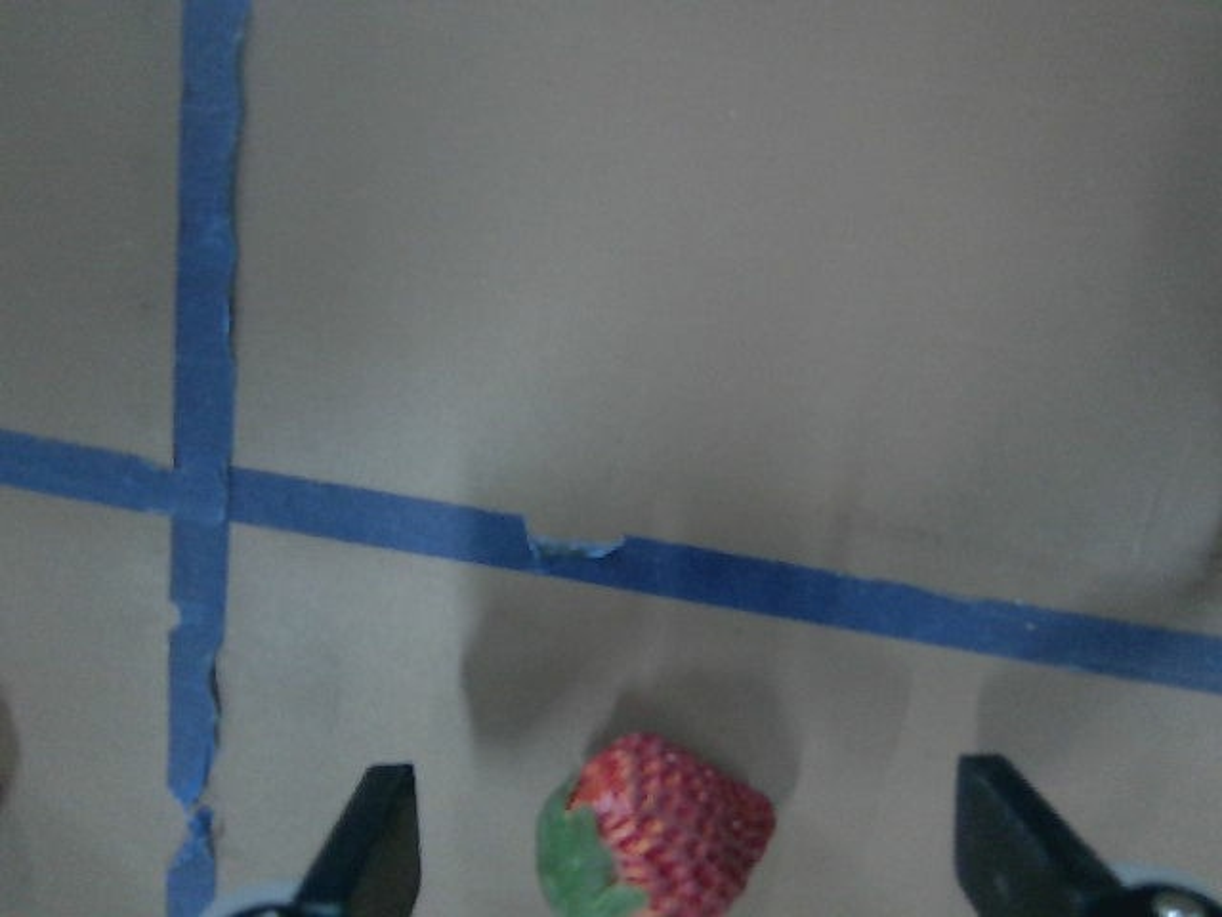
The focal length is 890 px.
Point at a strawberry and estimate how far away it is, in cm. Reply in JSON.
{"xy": [652, 835], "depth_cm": 13.1}
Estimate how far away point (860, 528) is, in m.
0.14
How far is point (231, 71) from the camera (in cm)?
12.7
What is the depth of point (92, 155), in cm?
13.2
